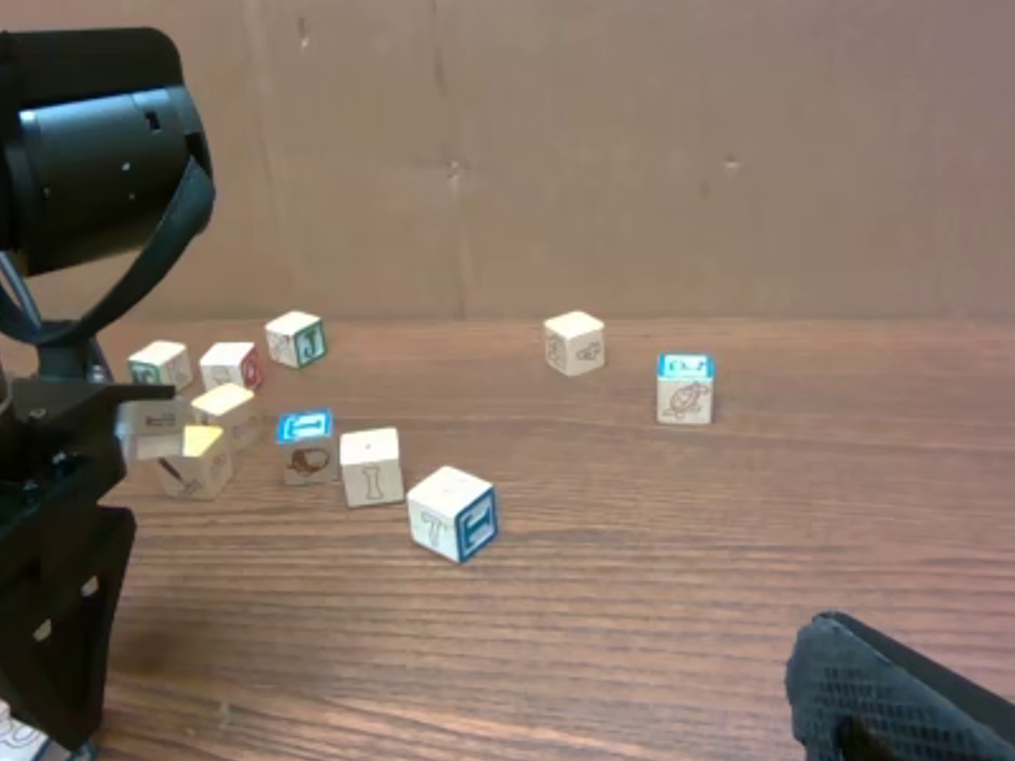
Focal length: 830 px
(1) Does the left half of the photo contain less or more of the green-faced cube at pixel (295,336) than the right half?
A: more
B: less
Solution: A: more
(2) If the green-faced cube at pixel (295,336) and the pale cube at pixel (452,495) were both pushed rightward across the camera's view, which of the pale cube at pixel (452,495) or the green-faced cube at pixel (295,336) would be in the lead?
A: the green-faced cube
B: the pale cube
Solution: B: the pale cube
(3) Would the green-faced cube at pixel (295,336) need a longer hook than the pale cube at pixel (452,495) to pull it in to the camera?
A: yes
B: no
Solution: A: yes
